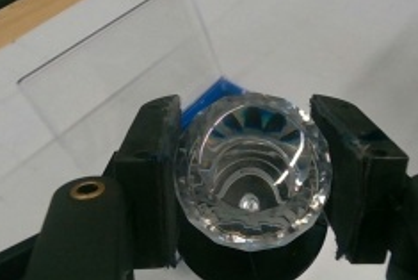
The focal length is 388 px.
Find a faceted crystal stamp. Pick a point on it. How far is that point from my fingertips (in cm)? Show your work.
Where the fingertips would meet: pixel (243, 137), depth ~ 10.8 cm
Faceted crystal stamp: pixel (253, 170), depth ~ 9.8 cm
Ahead = object depth - fingertip depth = 9.8 - 10.8 = -1.0 cm
Right of the fingertips ~ 0.2 cm
Down from the fingertips ~ 0.9 cm
Distance = sqrt(ahead**2 + right**2 + down**2) = sqrt((-1.0)**2 + 0.2**2 + 0.9**2) = 1.4 cm
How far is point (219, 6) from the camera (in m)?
0.42
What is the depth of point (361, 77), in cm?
34.2
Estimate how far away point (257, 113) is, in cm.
9.9
